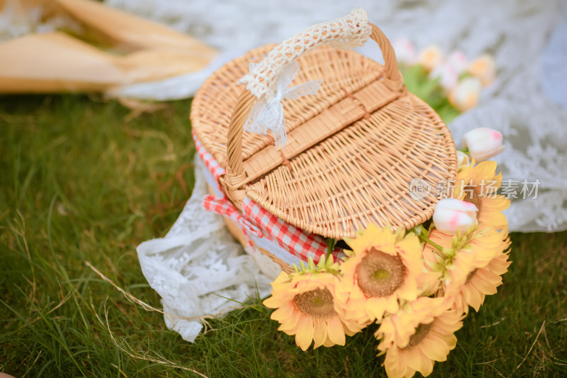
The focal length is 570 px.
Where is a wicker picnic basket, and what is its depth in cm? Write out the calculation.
Pixel: (322, 139)
Endpoints: (193, 130), (454, 147)
Apparent span = sqrt((454 - 193)^2 + (147 - 130)^2) = 262 px
Physical span ≈ 37.4 cm
Depth = focal length * physical span / apparent span = 570 * 37.4 / 262 = 81.4 cm
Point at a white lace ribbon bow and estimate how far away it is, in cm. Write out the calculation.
Pixel: (273, 105)
Endpoints: (257, 133), (298, 63)
Apparent span = sqrt((298 - 257)^2 + (133 - 63)^2) = 81 px
Physical span ≈ 10.5 cm
Depth = focal length * physical span / apparent span = 570 * 10.5 / 81 = 73.9 cm
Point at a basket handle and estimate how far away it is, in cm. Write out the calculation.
Pixel: (287, 56)
Endpoints: (227, 137), (371, 23)
Apparent span = sqrt((371 - 227)^2 + (137 - 23)^2) = 184 px
Physical span ≈ 23.6 cm
Depth = focal length * physical span / apparent span = 570 * 23.6 / 184 = 73.1 cm
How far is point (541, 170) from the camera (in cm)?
103.9
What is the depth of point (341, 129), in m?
0.853
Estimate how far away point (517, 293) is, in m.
0.926
